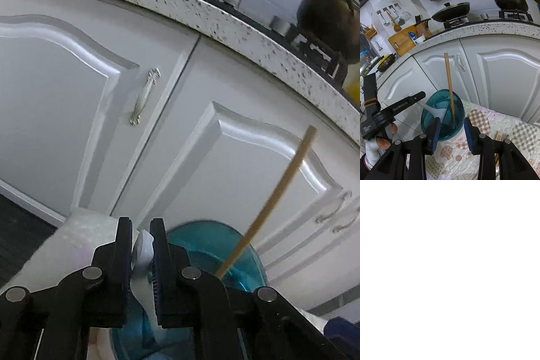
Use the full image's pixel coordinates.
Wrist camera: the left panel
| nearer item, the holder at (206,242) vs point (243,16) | The holder at (206,242) |
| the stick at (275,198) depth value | 15.7 cm |
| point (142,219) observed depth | 57.9 cm |
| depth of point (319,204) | 46.3 cm |
